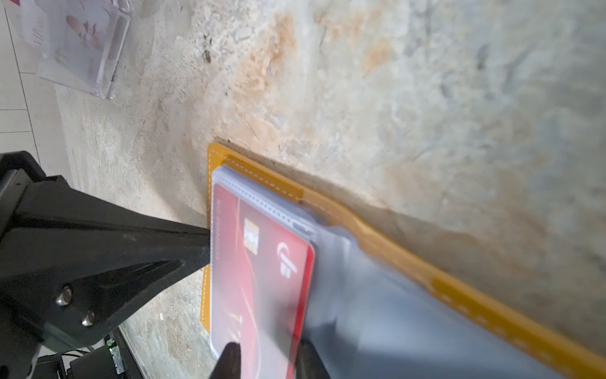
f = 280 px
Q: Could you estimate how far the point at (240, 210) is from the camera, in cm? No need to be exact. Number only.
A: 10
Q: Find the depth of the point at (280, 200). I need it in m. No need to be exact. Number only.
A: 0.09
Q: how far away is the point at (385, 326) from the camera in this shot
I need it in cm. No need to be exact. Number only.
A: 8
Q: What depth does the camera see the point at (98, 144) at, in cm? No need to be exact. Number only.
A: 29
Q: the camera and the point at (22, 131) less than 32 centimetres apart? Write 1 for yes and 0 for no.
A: 0
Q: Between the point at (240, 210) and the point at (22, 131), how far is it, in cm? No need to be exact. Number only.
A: 63
